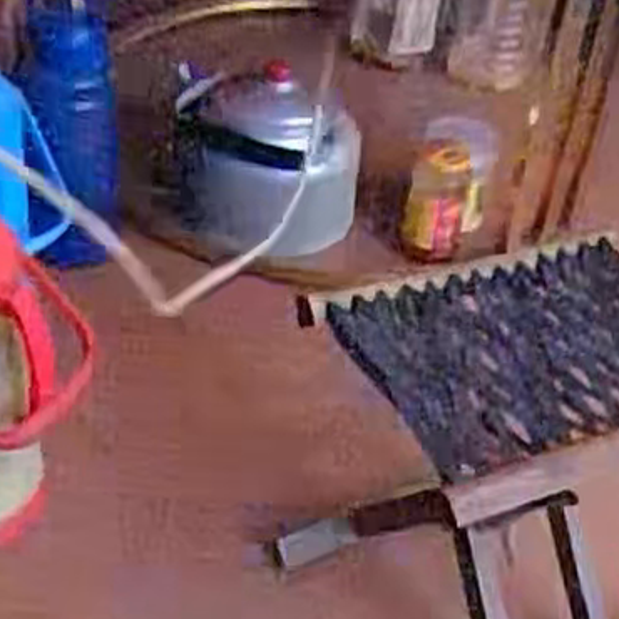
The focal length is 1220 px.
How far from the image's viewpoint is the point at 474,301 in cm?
99.7

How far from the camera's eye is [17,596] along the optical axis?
1.13m

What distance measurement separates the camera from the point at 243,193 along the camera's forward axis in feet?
4.90

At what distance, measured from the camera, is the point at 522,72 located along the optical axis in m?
1.85

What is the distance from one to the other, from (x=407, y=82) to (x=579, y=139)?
0.42 meters

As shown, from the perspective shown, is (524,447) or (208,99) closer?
(524,447)

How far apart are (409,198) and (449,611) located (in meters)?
0.56

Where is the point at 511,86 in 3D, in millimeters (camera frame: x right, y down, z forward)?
(313, -346, 1875)

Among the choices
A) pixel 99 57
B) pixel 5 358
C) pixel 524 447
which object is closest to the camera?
pixel 524 447

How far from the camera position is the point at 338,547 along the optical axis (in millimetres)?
1166

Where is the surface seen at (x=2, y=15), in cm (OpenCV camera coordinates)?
(-34.3, -33.0, 140.1)

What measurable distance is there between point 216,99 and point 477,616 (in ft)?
2.25

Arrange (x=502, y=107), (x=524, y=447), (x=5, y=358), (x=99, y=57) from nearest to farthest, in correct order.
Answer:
1. (x=524, y=447)
2. (x=5, y=358)
3. (x=99, y=57)
4. (x=502, y=107)

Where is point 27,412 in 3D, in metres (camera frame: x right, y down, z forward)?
(-0.233, 0.086, 1.028)

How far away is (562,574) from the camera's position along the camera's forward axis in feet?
3.59

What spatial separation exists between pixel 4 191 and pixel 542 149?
30.30 inches

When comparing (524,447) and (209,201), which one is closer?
(524,447)

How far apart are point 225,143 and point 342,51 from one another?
1.842 feet

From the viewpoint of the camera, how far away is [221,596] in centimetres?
117.0

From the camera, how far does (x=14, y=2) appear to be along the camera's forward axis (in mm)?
1382

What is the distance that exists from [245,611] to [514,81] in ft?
3.34

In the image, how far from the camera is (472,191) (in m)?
1.55

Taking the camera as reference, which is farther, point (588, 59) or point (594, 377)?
point (588, 59)
